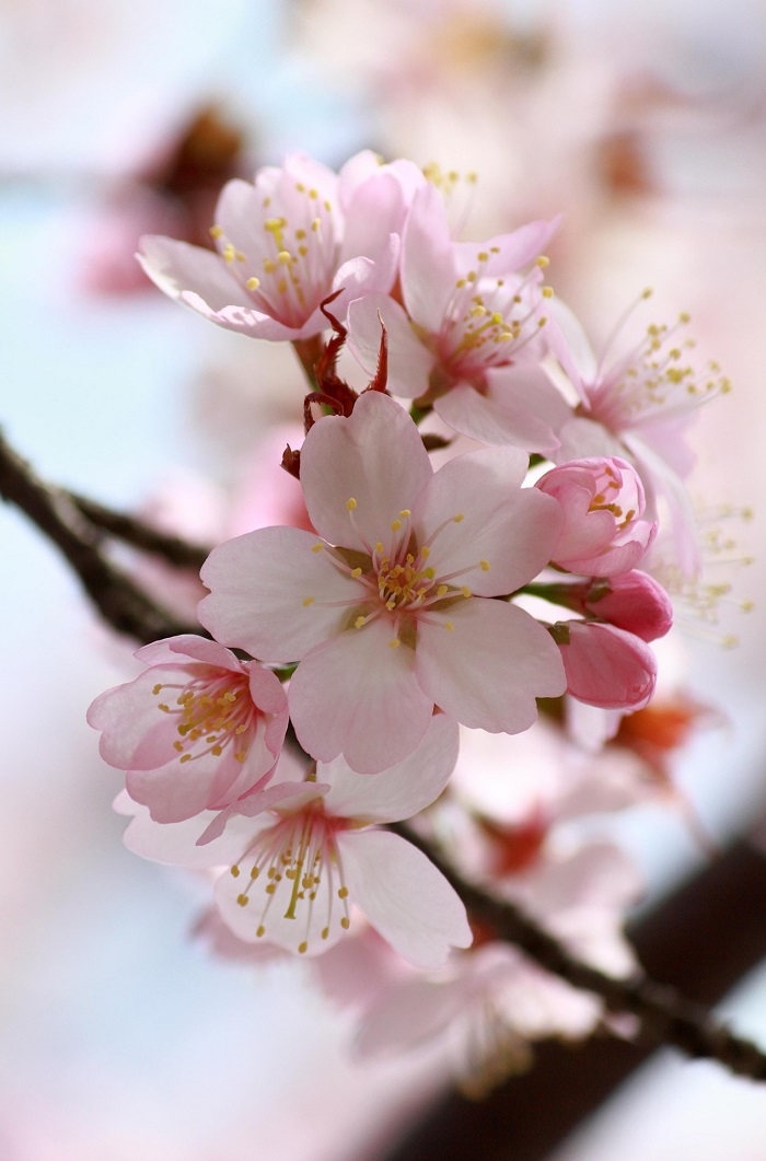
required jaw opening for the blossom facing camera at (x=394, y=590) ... 34 millimetres
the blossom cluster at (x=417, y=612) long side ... 87 millimetres
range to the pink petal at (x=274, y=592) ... 154 millimetres
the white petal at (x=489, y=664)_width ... 12 millimetres
